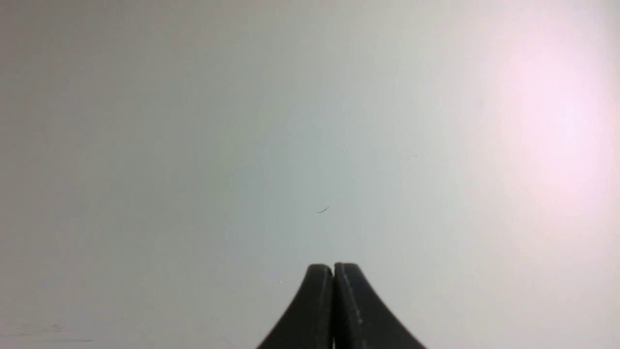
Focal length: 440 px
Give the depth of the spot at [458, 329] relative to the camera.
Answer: Maybe 36.5 cm.
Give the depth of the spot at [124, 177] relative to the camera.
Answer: Maybe 34.1 cm.
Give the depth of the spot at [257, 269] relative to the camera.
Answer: Maybe 34.6 cm.
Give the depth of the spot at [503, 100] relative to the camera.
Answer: Maybe 40.4 cm.
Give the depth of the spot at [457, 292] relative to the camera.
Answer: Maybe 36.9 cm.
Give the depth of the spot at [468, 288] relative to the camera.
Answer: Maybe 37.1 cm.
